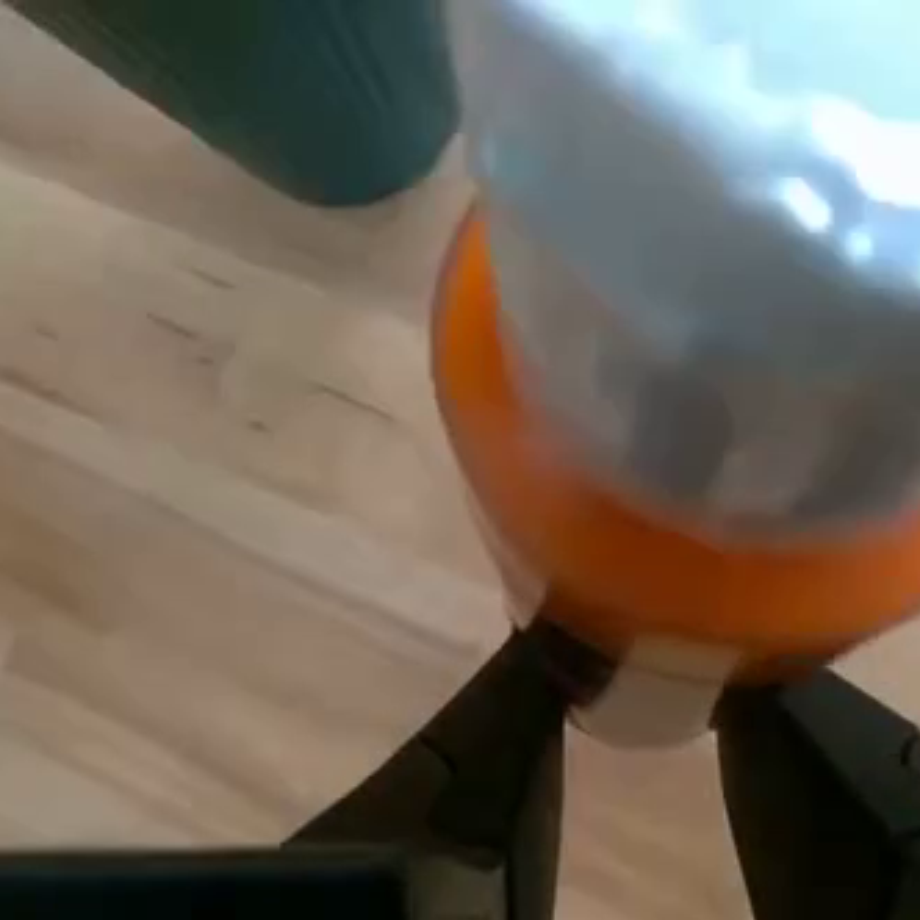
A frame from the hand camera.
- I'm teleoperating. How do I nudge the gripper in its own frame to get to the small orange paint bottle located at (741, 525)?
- It needs 1 millimetre right, 34 millimetres up and 43 millimetres back.
